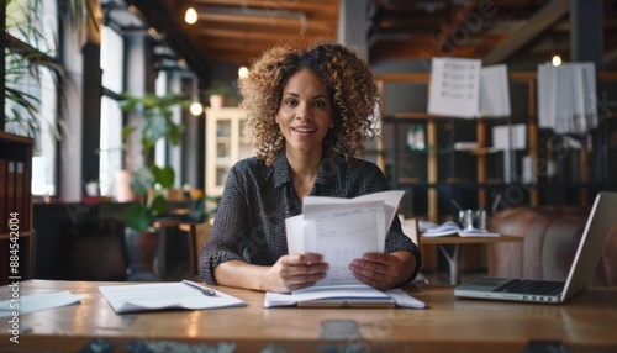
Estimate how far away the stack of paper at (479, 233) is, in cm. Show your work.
Endpoints: (457, 233), (499, 233)
Real size: about 23.8 cm
Size in pixels = 499 - 457 = 42 px
Focal length: about 580 px
Distance from the camera = focal length * real size / size in pixels = 580 * 23.8 / 42 = 328.7 cm
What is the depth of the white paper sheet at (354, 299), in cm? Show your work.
Endpoints: (263, 302), (425, 303)
Real size: about 33.0 cm
Size in pixels = sqrt((425 - 263)^2 + (303 - 302)^2) = 162 px
Distance from the camera = focal length * real size / size in pixels = 580 * 33.0 / 162 = 118.1 cm
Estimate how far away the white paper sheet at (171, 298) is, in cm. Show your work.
Endpoints: (107, 302), (234, 296)
Real size: about 25.8 cm
Size in pixels = sqrt((234 - 107)^2 + (302 - 296)^2) = 127 px
Distance from the camera = focal length * real size / size in pixels = 580 * 25.8 / 127 = 117.8 cm
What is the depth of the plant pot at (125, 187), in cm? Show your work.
Endpoints: (123, 169), (126, 201)
Real size: about 33.2 cm
Size in pixels = sqrt((126 - 123)^2 + (201 - 169)^2) = 32 px
Distance from the camera = focal length * real size / size in pixels = 580 * 33.2 / 32 = 601.8 cm
